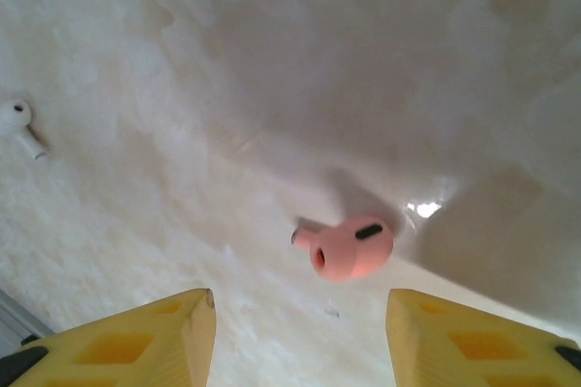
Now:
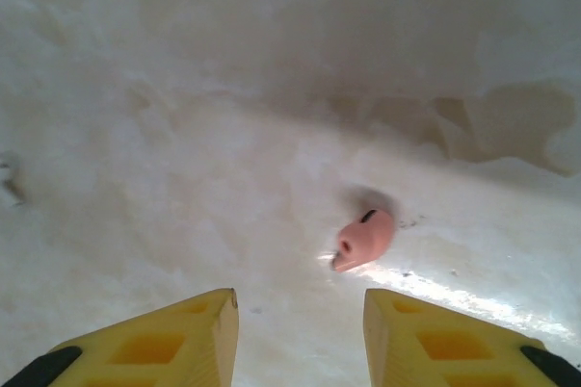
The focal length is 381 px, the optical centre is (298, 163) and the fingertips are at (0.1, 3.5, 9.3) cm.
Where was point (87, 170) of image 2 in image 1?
[107, 114]
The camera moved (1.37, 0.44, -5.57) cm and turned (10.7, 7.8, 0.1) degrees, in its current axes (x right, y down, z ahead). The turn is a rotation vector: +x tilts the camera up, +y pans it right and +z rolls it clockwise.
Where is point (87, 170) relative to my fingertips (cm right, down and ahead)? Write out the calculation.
Match in image 1: (107, 114)
Lens distortion: small
Without the rotation = (107, 114) rotated by (-10.7, -7.8, -0.1) degrees = (38, 185)
Shift in x = 38 - 87 = -49 px
Pixels from centre = 38 - 298 = -260 px
Depth = (focal length · move right - pixels from centre · move ahead) / shift = (381 · 1.37 - (-260) · (-5.57)) / (-49) = (521.97 - 1448.2) / (-49) = -926.23 / (-49) = 18.9 cm
Right of the camera = (x - centre x) · depth / focal length = (87 - 298) · 18.9 / 381 = -10.5 cm
Down from the camera = (y - centre y) · depth / focal length = (170 - 163) · 18.9 / 381 = 0.3 cm
From the fingertips = (right, down, depth) - fingertips = (-10.5, 0.3, 18.9) - (0.1, 3.5, 9.3) = (-10.6, -3.2, 9.6) cm
Between the fingers? no
